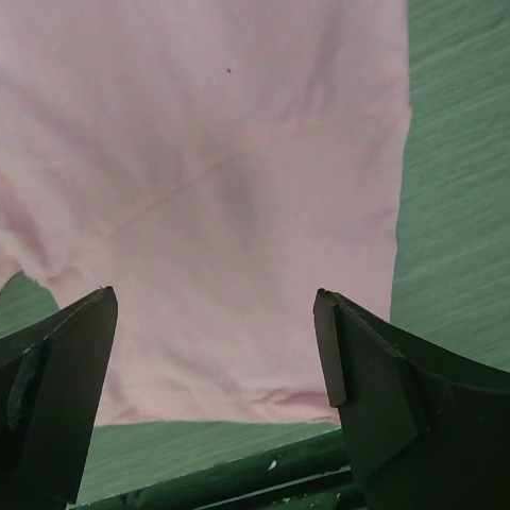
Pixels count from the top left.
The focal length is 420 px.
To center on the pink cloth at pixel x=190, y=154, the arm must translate left.
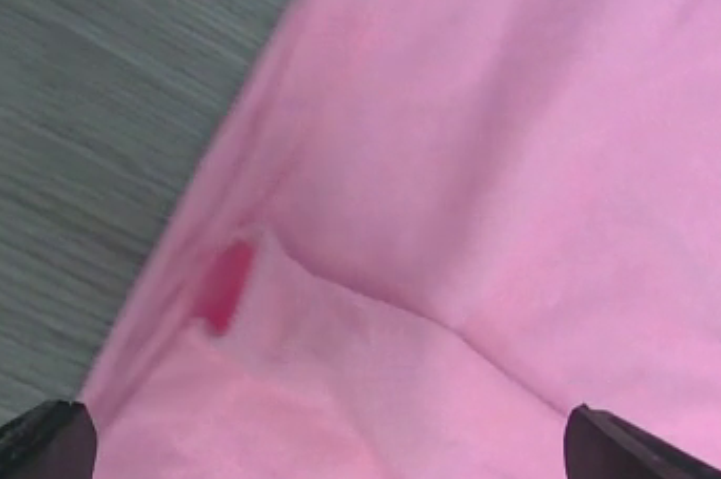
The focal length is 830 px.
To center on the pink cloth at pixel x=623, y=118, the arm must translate right.
